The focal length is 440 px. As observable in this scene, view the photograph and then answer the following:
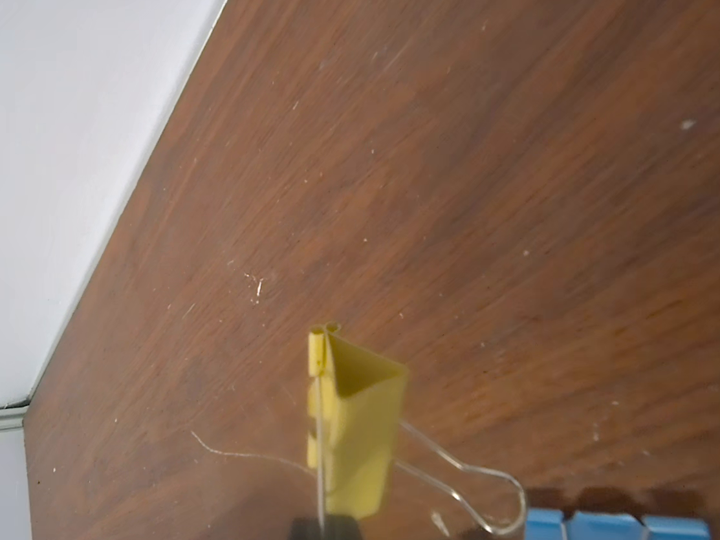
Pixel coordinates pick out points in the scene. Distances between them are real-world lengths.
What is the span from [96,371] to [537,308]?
445mm

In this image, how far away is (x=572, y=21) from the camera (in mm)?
170

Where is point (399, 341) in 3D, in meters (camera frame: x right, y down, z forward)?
(0.017, 0.031, 0.200)

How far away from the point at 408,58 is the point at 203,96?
18.5 cm

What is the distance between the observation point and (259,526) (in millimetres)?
246

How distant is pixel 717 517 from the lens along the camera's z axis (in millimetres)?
132

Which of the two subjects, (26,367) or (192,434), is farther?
(26,367)

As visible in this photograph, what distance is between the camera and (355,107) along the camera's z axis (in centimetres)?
23.1

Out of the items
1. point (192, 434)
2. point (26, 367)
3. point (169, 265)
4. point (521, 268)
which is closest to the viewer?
point (521, 268)

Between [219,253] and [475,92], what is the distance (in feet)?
0.622

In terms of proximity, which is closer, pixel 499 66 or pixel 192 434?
pixel 499 66

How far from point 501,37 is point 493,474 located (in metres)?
0.158

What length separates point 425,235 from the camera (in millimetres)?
198

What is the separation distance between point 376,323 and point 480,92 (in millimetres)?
100

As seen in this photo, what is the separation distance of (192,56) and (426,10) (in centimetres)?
22.2

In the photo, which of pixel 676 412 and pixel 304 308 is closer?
pixel 676 412

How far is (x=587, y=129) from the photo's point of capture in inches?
6.42

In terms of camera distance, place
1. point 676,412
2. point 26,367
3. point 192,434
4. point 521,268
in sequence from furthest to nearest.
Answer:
point 26,367 > point 192,434 > point 521,268 > point 676,412

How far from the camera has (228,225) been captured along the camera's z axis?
0.294 meters

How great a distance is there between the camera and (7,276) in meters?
0.438

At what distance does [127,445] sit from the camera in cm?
36.8

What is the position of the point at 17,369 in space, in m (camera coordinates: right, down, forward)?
(-0.511, 0.139, 0.578)

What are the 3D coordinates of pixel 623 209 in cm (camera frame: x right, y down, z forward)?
(8.2, -1.7, 15.4)
